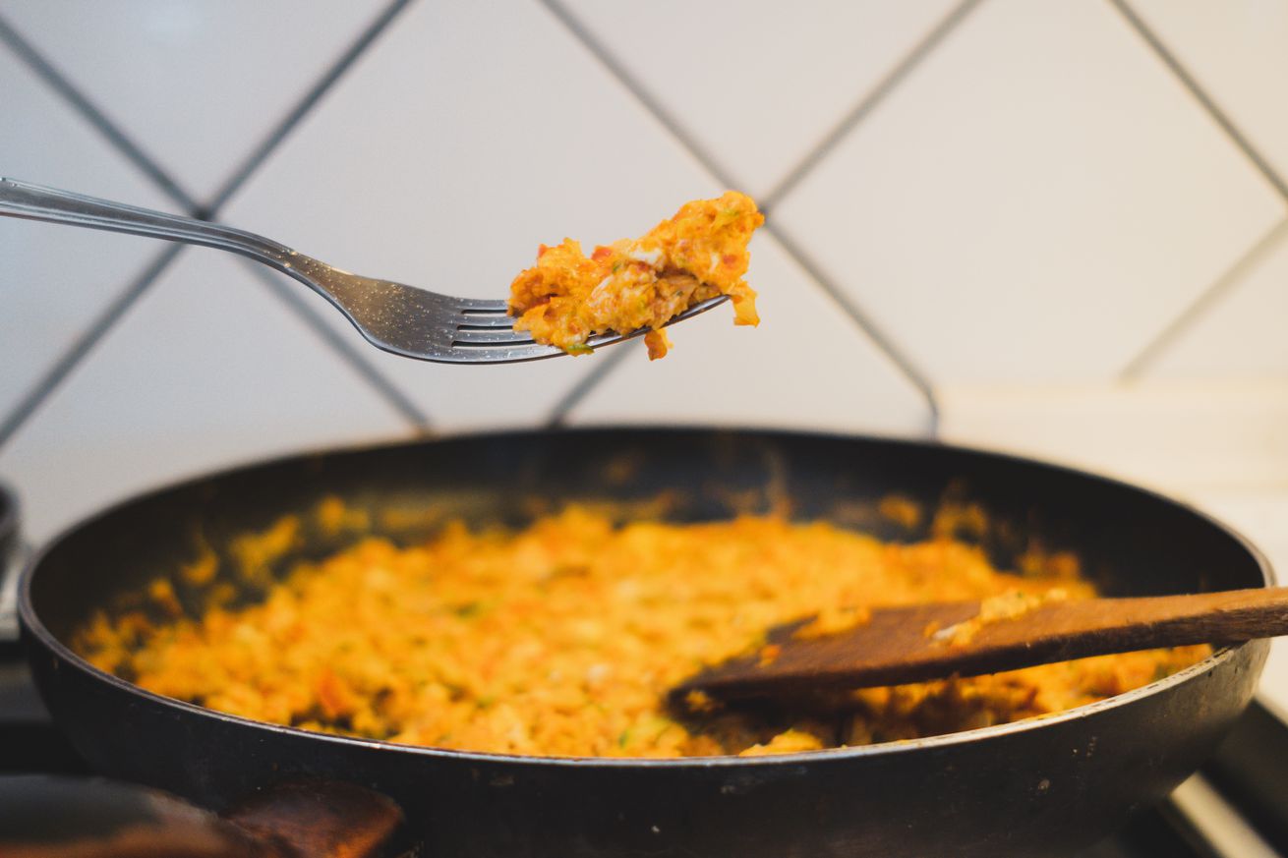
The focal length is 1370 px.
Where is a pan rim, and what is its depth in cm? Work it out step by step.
Location: (514, 758)
Edges: (18, 613), (1254, 641)
Span in the image = √((1254 − 18)² + (641 − 613)²) = 1236 px
Physical span ≈ 27.5 cm
Depth = focal length × physical span ÷ span in the image = 1370 × 27.5 ÷ 1236 = 30.5 cm
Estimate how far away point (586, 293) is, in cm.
36.4
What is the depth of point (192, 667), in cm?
41.6
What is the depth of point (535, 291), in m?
0.366
